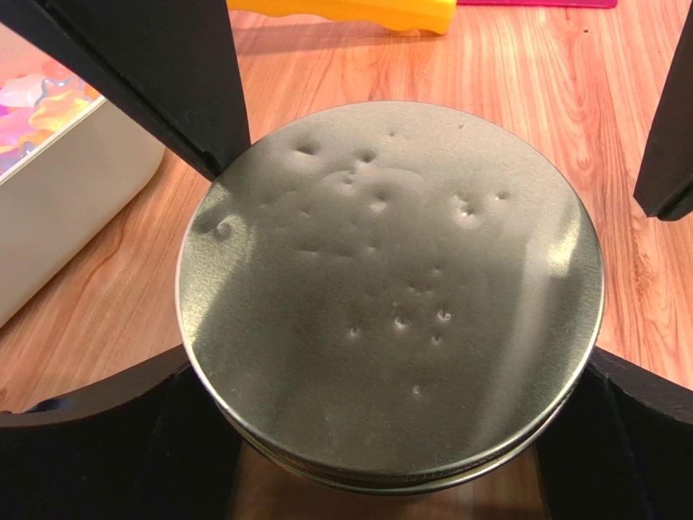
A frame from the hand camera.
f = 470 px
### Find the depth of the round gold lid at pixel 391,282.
3.3in.

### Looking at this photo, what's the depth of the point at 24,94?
8.0in.

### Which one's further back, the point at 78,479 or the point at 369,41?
The point at 369,41.

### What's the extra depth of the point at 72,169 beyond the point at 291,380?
3.1in.

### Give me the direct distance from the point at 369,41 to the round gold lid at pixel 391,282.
7.5in.

